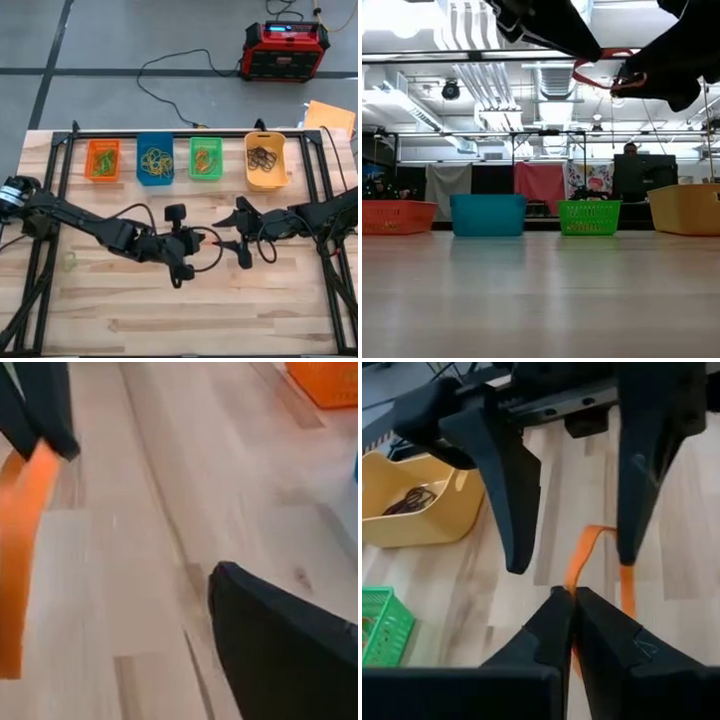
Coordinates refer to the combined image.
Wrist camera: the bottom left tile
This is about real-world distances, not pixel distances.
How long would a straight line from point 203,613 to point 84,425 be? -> Approximately 22.5 cm
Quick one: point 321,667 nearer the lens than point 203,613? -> Yes
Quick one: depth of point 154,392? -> Approximately 49.5 cm
